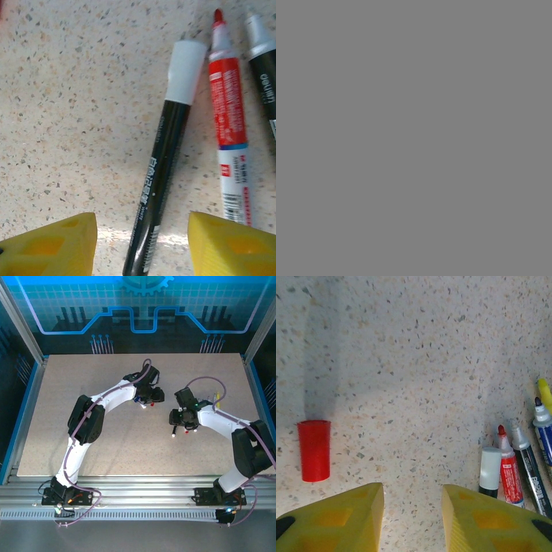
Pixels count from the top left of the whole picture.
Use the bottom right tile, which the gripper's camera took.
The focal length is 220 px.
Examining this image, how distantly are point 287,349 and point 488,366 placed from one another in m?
0.143

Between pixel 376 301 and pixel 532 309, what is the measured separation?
14.4cm

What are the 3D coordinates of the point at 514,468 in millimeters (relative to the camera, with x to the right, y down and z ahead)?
(84, 46, 188)

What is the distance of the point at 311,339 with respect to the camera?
12.0 cm

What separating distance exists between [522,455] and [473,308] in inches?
5.01

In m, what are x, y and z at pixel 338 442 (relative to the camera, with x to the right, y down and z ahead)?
(-0.045, 0.017, 0.132)

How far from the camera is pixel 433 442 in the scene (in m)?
0.164

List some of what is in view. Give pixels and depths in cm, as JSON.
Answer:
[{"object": "red cap", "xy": [314, 450], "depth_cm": 11.4}]

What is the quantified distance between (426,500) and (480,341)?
0.128 metres

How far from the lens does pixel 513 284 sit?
0.606 feet

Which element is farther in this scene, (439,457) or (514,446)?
(514,446)

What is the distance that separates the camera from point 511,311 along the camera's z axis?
0.613 feet

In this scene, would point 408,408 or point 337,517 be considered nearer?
point 337,517

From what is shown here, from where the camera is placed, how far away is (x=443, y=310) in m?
0.156

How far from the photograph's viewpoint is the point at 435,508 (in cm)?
17.1

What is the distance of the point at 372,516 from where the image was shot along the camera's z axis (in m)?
0.071

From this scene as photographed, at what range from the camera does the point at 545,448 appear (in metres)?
0.209

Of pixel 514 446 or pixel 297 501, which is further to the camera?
pixel 514 446
